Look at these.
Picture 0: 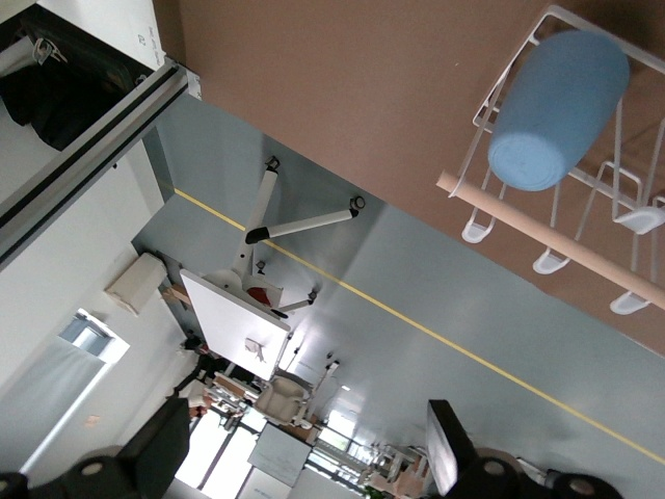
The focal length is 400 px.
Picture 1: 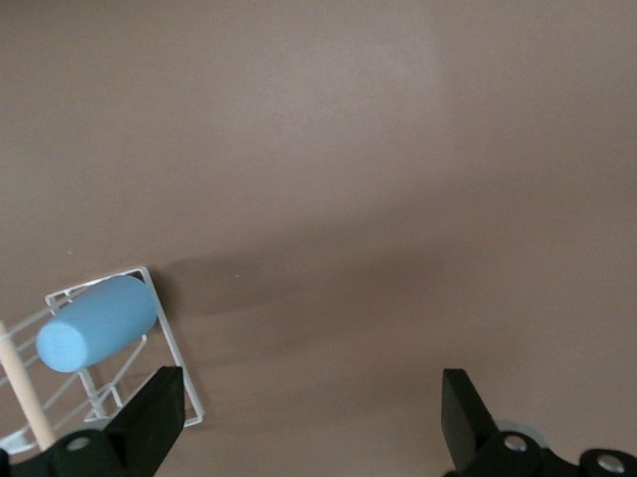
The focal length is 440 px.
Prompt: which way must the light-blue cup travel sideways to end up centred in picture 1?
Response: Right

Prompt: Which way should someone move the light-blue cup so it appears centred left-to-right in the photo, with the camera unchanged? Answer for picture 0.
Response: Left

